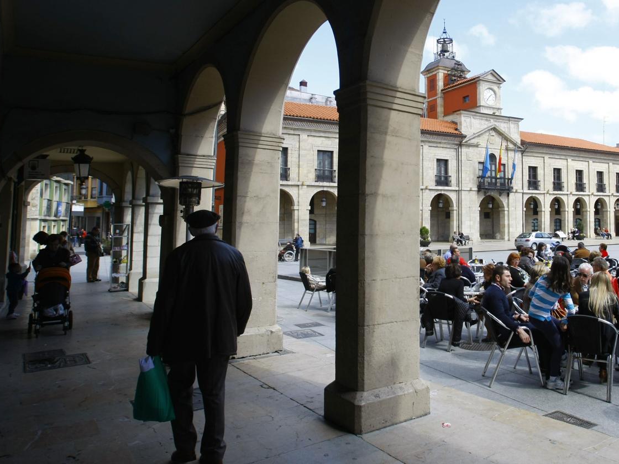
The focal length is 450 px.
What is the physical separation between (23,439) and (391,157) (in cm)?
350

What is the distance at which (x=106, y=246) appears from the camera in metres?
26.0

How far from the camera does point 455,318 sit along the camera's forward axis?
6.16 m

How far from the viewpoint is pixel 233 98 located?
225 inches

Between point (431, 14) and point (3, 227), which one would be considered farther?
point (3, 227)

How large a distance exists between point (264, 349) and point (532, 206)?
40431mm

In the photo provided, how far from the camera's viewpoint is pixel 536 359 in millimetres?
4754

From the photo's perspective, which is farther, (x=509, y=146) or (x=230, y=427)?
(x=509, y=146)

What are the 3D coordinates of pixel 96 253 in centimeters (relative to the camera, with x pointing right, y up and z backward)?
(-668, -69, -1426)

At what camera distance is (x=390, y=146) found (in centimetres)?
358

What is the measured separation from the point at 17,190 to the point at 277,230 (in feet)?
32.4

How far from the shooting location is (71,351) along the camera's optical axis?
237 inches

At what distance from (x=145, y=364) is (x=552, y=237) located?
33.8 metres

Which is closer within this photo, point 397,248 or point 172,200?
point 397,248

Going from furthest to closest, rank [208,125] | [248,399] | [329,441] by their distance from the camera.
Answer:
[208,125]
[248,399]
[329,441]

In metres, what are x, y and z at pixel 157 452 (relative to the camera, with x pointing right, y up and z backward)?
(-1.06, -1.53, -3.15)

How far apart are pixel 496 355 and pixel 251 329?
3296 millimetres

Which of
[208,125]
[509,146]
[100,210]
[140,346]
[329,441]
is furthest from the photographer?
[100,210]

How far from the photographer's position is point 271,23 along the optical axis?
16.2ft

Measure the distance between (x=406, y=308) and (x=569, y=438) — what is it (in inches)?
57.6

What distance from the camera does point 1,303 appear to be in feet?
30.9

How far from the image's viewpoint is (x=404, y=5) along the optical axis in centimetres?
346

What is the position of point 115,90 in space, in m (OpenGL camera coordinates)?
(-3.31, 2.41, -7.72)
